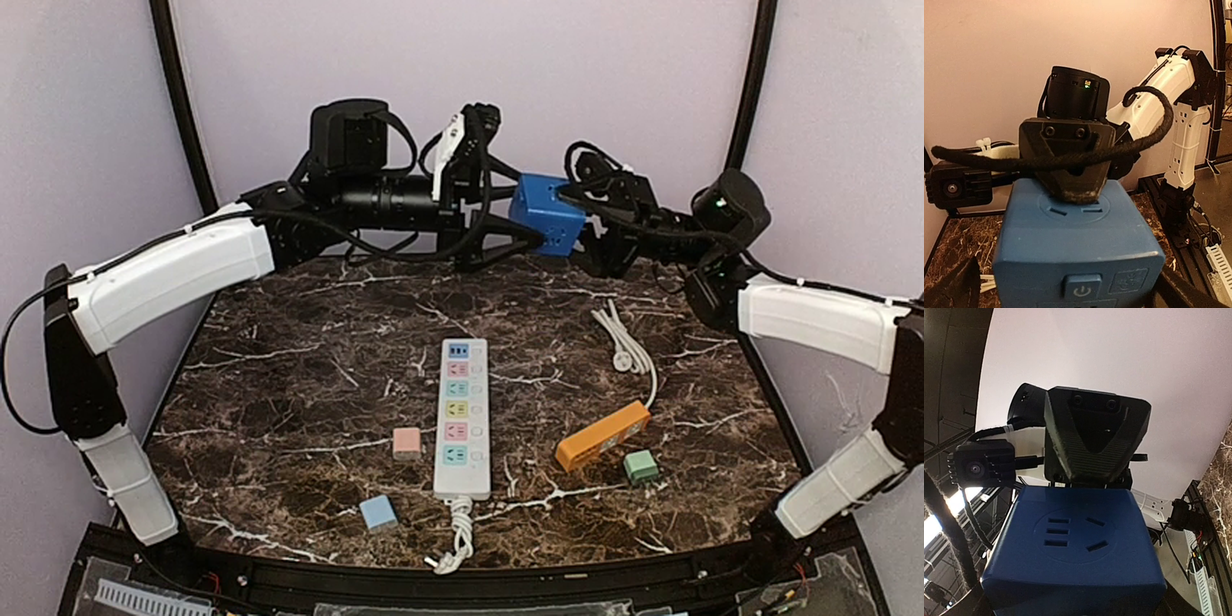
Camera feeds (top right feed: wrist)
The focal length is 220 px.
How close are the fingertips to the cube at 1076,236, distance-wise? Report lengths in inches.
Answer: Close to 1.3 in.
